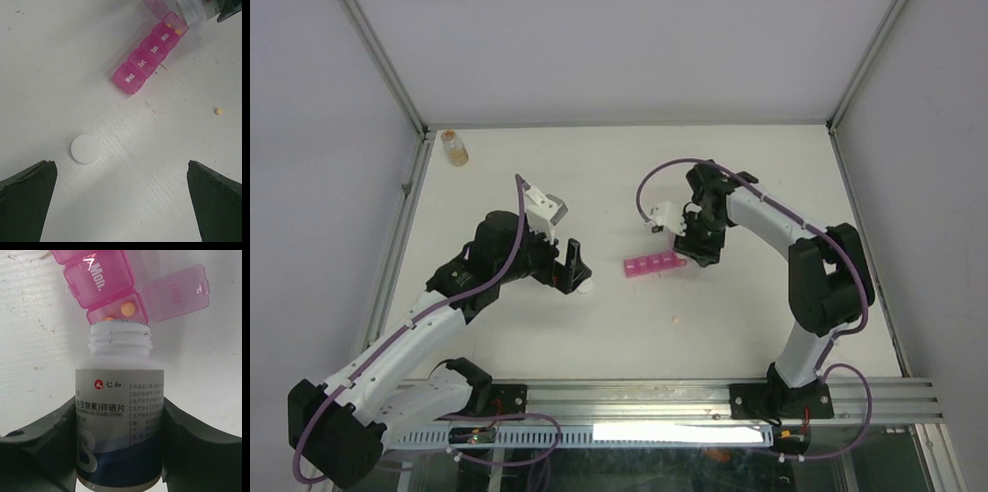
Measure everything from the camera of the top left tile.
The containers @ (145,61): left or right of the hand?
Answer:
right
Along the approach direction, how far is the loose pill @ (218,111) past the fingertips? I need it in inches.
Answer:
around 7.1 in
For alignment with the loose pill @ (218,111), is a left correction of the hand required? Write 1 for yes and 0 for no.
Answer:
0
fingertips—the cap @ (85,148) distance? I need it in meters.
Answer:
around 0.158 m
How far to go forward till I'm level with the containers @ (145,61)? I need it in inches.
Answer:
around 8.0 in
